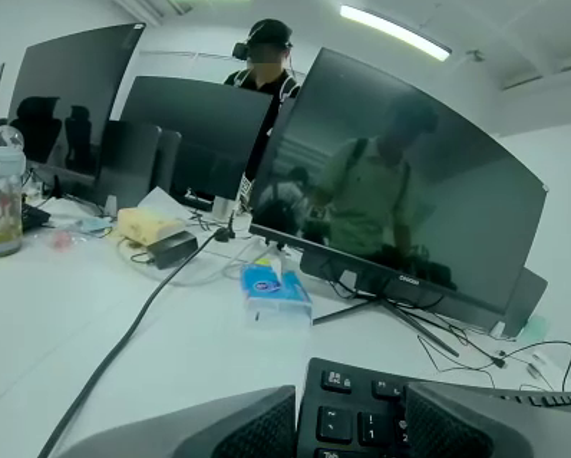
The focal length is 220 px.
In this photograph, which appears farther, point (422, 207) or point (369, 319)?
point (369, 319)

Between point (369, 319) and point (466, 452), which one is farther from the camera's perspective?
point (369, 319)

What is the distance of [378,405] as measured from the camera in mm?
74

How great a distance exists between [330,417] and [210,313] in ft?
0.85

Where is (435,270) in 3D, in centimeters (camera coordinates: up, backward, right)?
(-7.0, -33.6, 27.8)

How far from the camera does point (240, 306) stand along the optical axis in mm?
332

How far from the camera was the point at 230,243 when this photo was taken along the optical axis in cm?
58.8

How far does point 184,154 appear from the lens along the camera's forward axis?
0.72 metres

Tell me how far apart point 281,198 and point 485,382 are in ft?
1.64

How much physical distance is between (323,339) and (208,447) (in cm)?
28.7

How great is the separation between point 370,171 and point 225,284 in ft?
1.04

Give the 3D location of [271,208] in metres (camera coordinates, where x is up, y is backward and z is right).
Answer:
(0.032, -0.363, -0.022)

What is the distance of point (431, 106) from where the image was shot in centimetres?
32.8

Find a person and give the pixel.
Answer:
(261, 59)

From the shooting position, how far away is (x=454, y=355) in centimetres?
29.3

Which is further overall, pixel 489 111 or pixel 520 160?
pixel 489 111

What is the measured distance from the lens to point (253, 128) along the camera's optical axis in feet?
2.29

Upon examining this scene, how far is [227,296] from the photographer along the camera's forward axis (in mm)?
351
